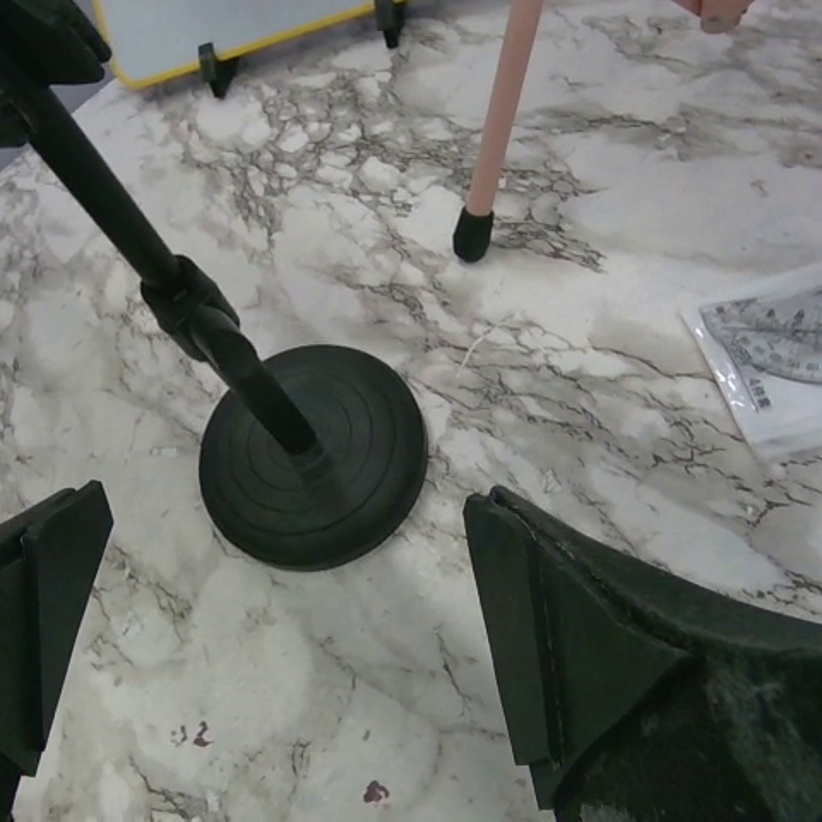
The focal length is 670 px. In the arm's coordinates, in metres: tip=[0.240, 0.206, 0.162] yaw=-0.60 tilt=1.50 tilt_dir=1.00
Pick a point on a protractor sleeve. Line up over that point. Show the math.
Protractor sleeve: at (788, 351)
Spot straight below the gripper: (434, 673)
Offset right in the image ~ 0.161 m
Offset up in the image ~ 0.106 m
Image right, in the arm's axes = (cos(yaw), sin(yaw)) = (cos(-0.60), sin(-0.60)) = (0.825, -0.565)
Image up, in the arm's axes = (-sin(yaw), cos(yaw)) = (0.565, 0.825)
Move = offset right * image right + offset up * image up = 0.161 * (0.825, -0.565) + 0.106 * (0.565, 0.825) = (0.193, -0.004) m
Goal = tip + move = (0.240, 0.206) + (0.193, -0.004) = (0.433, 0.202) m
Length of the move = sqrt(0.193**2 + (-0.004)**2) = 0.193 m
Lined up before the move (within 0.02 m)? 0.193 >= 0.02, so no
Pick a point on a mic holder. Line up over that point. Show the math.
Mic holder: at (312, 456)
Spot straight below the gripper: (434, 673)
Offset right in the image ~ -0.041 m
Offset up in the image ~ 0.095 m
Image right, in the arm's axes = (cos(yaw), sin(yaw)) = (cos(-0.60), sin(-0.60)) = (0.825, -0.565)
Image up, in the arm's axes = (-sin(yaw), cos(yaw)) = (0.565, 0.825)
Move = offset right * image right + offset up * image up = -0.041 * (0.825, -0.565) + 0.095 * (0.565, 0.825) = (0.020, 0.102) m
Goal = tip + move = (0.240, 0.206) + (0.020, 0.102) = (0.260, 0.308) m
Length of the move = sqrt(0.020**2 + 0.102**2) = 0.104 m
Lined up before the move (within 0.02 m)? 0.104 >= 0.02, so no
